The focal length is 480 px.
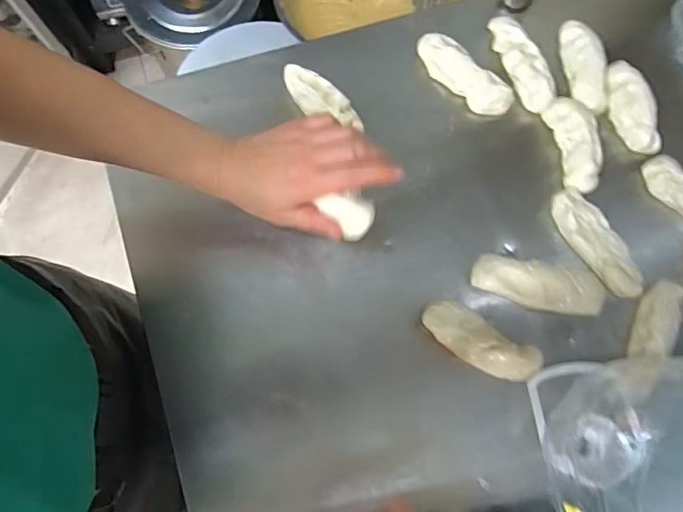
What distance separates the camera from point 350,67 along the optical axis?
0.586 meters

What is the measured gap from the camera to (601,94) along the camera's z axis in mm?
538

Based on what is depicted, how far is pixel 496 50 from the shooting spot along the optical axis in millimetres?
559

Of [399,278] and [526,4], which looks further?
[526,4]

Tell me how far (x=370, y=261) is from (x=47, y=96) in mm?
312

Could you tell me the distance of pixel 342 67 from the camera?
1.931 feet

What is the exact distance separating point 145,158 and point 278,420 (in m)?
0.283

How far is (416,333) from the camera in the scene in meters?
0.501

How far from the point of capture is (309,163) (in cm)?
39.6

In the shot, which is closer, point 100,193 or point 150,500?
point 150,500

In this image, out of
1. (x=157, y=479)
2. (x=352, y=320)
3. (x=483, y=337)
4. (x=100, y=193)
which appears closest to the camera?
(x=483, y=337)

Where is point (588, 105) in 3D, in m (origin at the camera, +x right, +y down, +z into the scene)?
(0.277, -0.169, 0.538)

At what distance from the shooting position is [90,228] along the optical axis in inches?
56.27

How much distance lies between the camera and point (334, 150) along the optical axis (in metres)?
0.398

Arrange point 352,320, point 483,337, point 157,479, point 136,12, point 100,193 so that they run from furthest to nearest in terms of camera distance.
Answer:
point 100,193 > point 136,12 > point 157,479 > point 352,320 > point 483,337

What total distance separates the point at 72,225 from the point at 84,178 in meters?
0.145

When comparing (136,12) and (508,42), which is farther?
(136,12)

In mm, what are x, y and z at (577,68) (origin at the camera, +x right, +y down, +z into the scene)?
(267, -213, 545)

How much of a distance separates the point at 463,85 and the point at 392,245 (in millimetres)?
195

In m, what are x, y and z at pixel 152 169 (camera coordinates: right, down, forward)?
(-0.153, -0.070, 0.390)

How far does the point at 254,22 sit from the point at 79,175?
2.506 ft

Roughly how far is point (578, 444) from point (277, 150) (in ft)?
1.227

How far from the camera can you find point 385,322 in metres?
0.507
